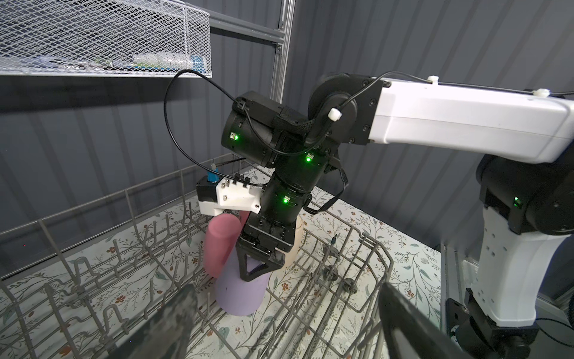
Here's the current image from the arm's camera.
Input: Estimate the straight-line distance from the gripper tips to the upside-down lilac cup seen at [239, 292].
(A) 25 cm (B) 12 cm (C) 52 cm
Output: A
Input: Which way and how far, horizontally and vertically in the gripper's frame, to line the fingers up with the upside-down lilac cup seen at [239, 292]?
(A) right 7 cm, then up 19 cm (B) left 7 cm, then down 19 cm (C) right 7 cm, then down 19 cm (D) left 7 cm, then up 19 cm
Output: B
